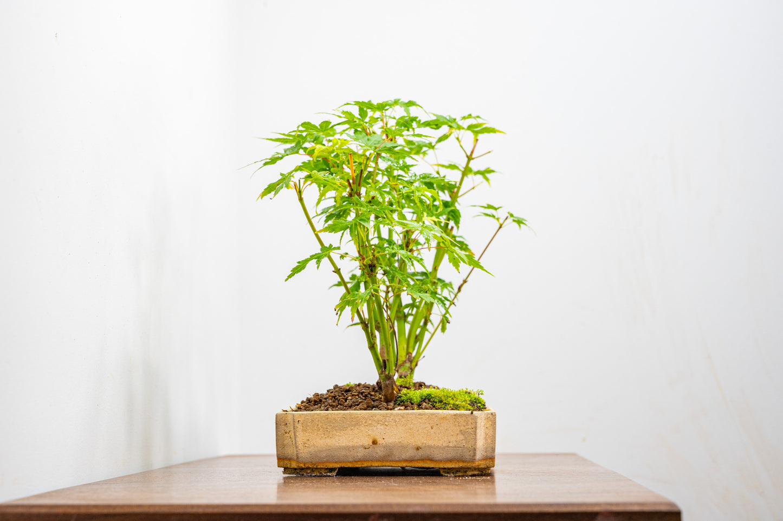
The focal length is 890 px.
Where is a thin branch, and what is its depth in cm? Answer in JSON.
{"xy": [462, 284], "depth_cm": 87.7}
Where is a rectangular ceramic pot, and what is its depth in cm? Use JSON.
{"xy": [386, 441], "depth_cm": 78.9}
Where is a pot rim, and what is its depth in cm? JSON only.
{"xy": [384, 412], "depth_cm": 79.1}
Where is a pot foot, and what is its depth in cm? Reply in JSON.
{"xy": [309, 471], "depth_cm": 79.9}
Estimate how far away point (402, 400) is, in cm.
81.7
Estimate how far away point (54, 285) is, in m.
0.74
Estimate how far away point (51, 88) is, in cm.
74.4
